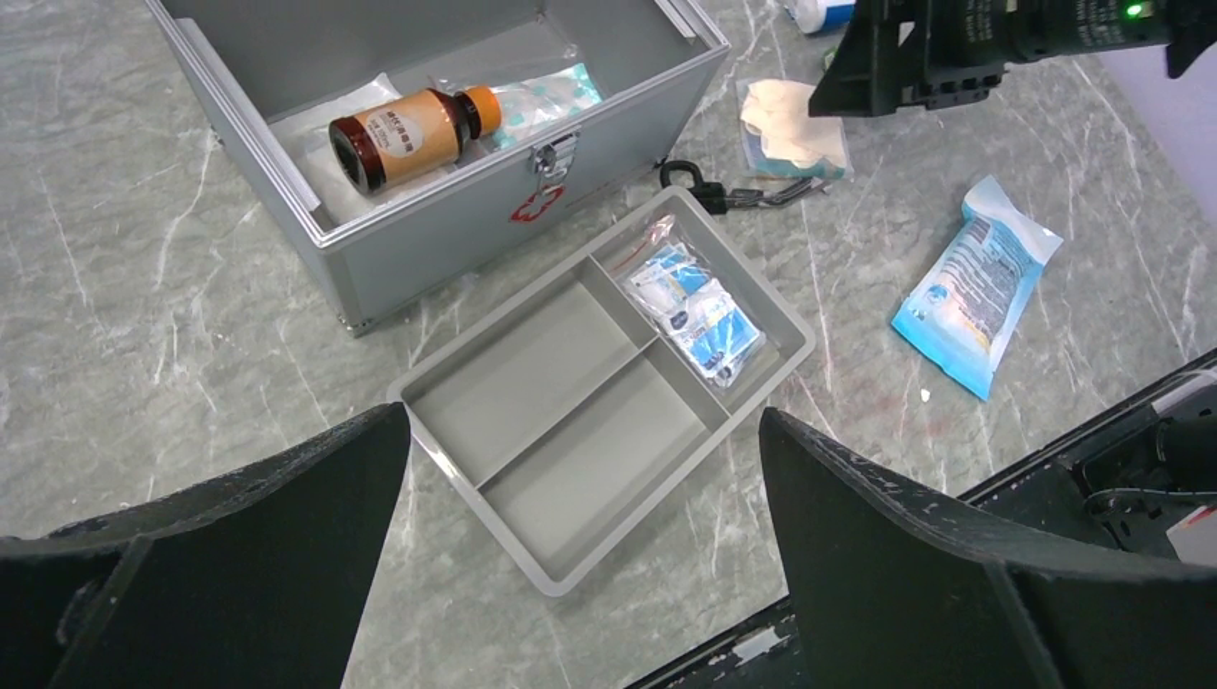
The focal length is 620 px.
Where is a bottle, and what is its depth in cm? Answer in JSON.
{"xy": [403, 137], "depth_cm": 35.1}
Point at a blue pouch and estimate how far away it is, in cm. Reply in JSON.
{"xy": [960, 312], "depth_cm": 47.5}
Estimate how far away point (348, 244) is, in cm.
26.7
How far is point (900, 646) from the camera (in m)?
0.079
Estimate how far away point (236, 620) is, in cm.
8.1
